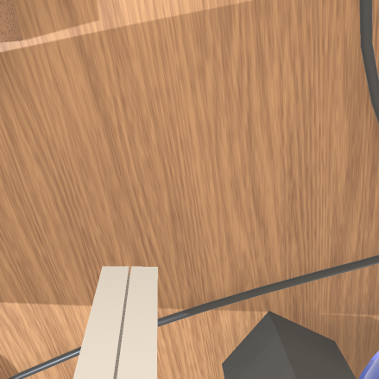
**tcp to the block at x=291, y=373 along the approach axis, how far
Report lengths in mm.**
14 mm

**How far must the arm move sideways so the gripper is aligned with the block at x=291, y=373? Report lengths in mm.**
78 mm right

